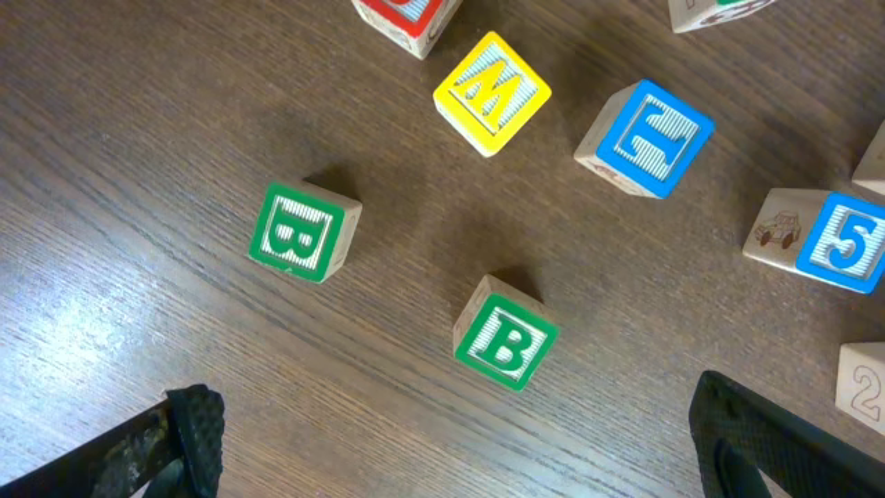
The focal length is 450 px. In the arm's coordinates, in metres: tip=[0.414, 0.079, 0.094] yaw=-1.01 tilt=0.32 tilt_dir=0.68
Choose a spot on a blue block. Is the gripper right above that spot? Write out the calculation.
Blue block: at (840, 257)
Spot straight below the gripper: (450, 294)
Gap right in the image ≈ 0.138 m
Gap up in the image ≈ 0.023 m
Image right, in the arm's axes = (cos(yaw), sin(yaw)) = (cos(-1.01), sin(-1.01)) = (0.532, -0.847)
Image up, in the arm's axes = (-sin(yaw), cos(yaw)) = (0.847, 0.532)
Move = gap right × image right + gap up × image up = 0.138 × (0.532, -0.847) + 0.023 × (0.847, 0.532) = (0.093, -0.105) m
New position = tip + move = (0.414, 0.079) + (0.093, -0.105) = (0.507, -0.026) m
Length of the move = √(0.093² + (-0.105)²) = 0.140 m
Lined up (within 0.02 m)? 0.140 ≥ 0.02, so no
